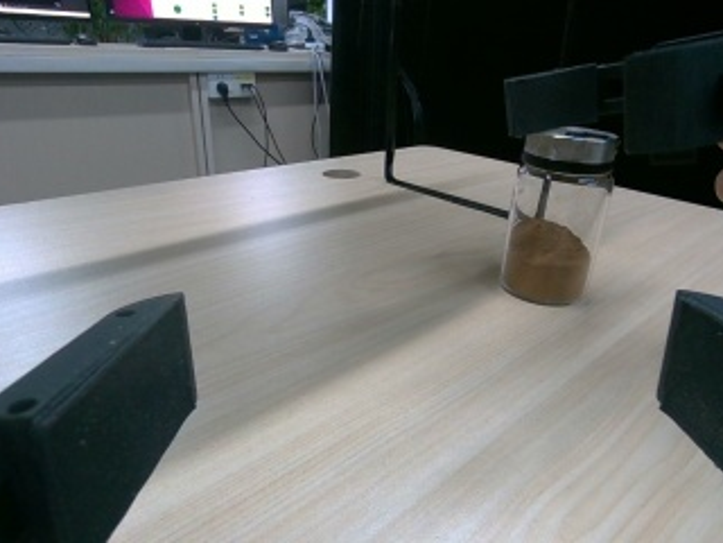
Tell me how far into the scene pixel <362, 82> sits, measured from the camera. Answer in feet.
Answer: The camera is separated from pixel <362, 82> by 5.2 feet.
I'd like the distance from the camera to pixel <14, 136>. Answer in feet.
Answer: From the viewpoint of this photo, pixel <14, 136> is 4.6 feet away.
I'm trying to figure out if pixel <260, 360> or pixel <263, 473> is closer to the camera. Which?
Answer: Between pixel <260, 360> and pixel <263, 473>, the lens is nearest to pixel <263, 473>.
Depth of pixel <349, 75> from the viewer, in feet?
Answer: From the viewpoint of this photo, pixel <349, 75> is 5.2 feet away.
